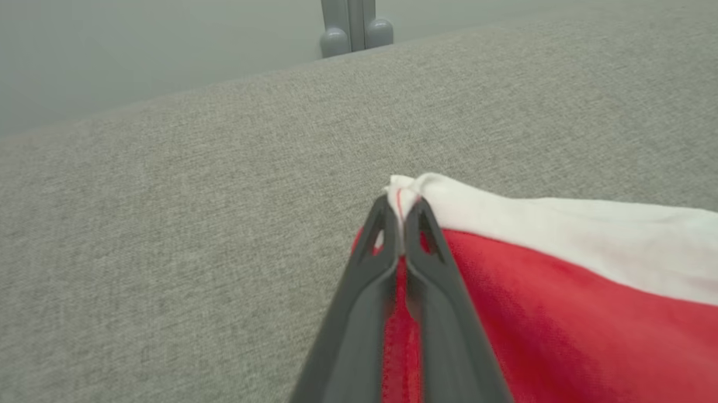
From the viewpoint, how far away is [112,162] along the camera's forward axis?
0.184 meters

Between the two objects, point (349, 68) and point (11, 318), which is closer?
point (11, 318)

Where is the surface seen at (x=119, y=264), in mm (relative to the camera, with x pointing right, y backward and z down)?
(-87, -144, 23)

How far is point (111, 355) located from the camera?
0.123m

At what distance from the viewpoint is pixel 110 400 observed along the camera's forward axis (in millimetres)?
115

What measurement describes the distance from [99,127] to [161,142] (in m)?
0.053

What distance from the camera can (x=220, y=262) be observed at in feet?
0.464

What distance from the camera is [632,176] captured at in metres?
0.152

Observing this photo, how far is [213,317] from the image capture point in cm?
12.8

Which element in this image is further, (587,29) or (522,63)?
(587,29)

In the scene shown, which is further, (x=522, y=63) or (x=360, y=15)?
(x=360, y=15)

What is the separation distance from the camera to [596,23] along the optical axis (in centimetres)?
24.4

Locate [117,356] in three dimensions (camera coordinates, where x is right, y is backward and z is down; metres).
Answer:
(-0.075, -0.123, 0.048)

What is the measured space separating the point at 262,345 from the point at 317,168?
7.6 cm

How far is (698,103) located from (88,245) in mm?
290

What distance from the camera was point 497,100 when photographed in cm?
19.1

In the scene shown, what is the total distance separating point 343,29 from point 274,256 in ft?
1.510
